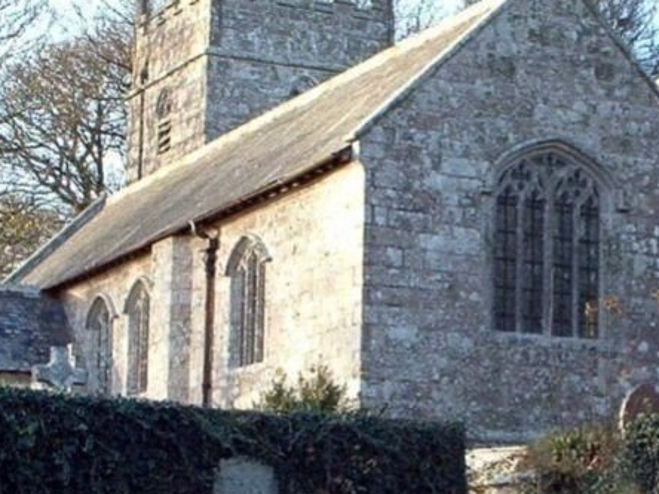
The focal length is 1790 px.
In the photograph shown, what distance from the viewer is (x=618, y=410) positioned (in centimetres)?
2217

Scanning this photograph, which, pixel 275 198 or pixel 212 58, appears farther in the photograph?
pixel 212 58

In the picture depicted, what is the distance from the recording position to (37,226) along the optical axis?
131 feet

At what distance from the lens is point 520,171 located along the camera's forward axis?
23.0 metres

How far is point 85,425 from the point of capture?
14.0 metres

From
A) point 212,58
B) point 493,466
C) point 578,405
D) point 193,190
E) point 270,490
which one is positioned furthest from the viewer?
point 212,58

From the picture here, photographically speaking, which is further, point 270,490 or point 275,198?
point 275,198

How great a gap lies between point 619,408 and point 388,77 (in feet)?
21.8

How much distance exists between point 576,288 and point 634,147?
6.70 feet

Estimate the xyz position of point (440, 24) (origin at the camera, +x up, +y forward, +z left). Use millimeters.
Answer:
(3333, 27010, -1663)

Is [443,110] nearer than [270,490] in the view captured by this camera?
No

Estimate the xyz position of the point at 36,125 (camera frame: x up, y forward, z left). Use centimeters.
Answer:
(274, 4145, 664)

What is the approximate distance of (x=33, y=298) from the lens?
105 feet

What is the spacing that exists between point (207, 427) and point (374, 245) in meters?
7.61

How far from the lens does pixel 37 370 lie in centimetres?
2428

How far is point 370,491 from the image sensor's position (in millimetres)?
15116

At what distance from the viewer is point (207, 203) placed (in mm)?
26628

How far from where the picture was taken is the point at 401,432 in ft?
50.4

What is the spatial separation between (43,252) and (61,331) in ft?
13.0

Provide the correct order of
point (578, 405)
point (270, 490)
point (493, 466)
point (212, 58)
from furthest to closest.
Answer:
1. point (212, 58)
2. point (578, 405)
3. point (493, 466)
4. point (270, 490)

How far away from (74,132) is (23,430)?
97.4ft

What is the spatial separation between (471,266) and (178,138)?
16.9 m

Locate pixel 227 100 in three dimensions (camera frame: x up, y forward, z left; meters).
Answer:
(3.06, 37.92, 2.11)
